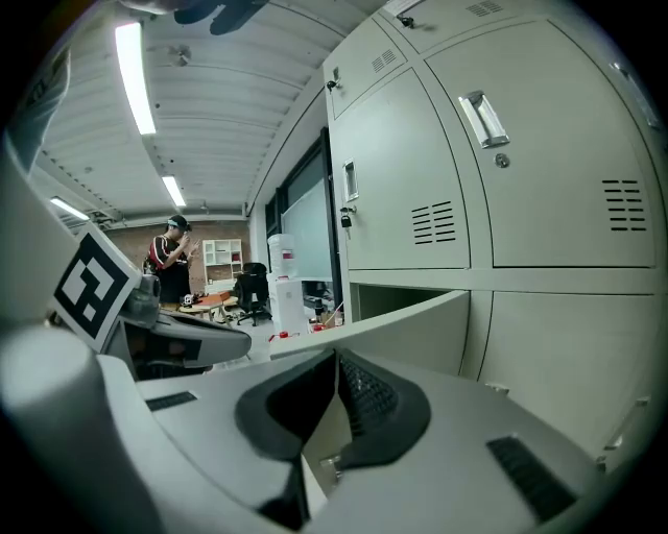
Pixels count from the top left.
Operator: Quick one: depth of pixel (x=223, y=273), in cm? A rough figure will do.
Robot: Approximately 357 centimeters.
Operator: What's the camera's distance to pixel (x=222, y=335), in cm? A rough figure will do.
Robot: Roughly 13 centimeters from the viewpoint.
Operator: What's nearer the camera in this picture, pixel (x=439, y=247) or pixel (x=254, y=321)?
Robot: The closer one is pixel (x=439, y=247).
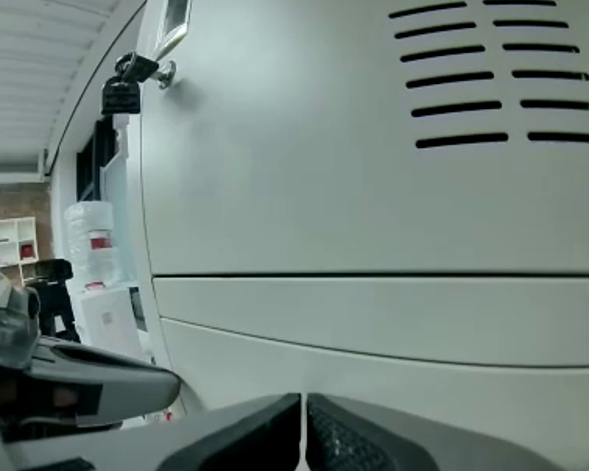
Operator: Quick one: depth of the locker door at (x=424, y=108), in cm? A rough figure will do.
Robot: Approximately 7 centimeters.
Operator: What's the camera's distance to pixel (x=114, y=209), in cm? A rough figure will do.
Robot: Roughly 198 centimeters from the viewpoint.
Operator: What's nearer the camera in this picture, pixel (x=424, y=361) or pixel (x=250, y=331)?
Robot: The closer one is pixel (x=424, y=361).
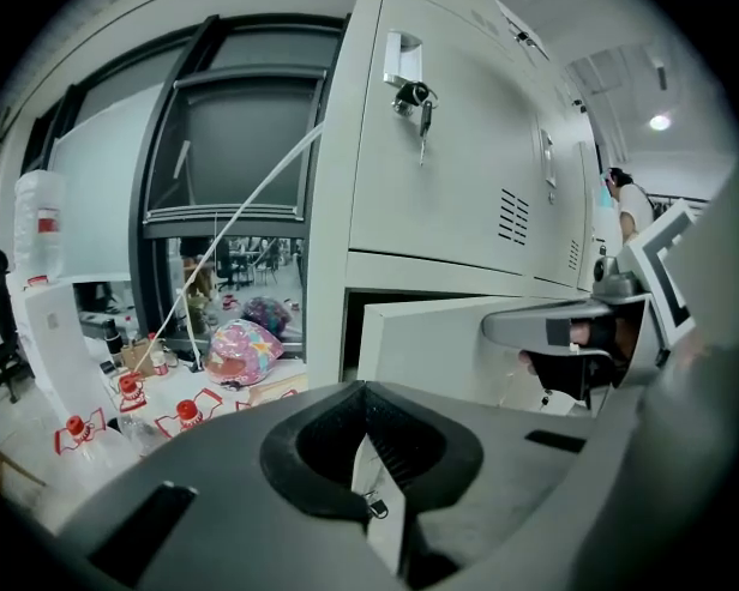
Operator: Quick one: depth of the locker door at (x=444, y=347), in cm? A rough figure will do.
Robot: Approximately 13 centimeters.
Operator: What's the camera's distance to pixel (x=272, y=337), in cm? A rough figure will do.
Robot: Roughly 74 centimeters from the viewpoint.
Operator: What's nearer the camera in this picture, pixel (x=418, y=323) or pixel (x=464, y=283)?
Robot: The closer one is pixel (x=418, y=323).
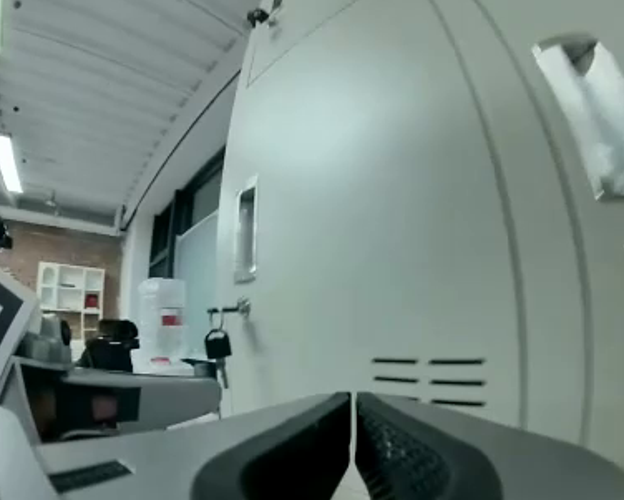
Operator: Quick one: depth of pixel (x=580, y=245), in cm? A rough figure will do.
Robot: Approximately 8 centimeters.
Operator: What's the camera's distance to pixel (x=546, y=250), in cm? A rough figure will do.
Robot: Roughly 9 centimeters from the viewpoint.
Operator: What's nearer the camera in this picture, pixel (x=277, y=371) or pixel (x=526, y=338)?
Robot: The closer one is pixel (x=526, y=338).
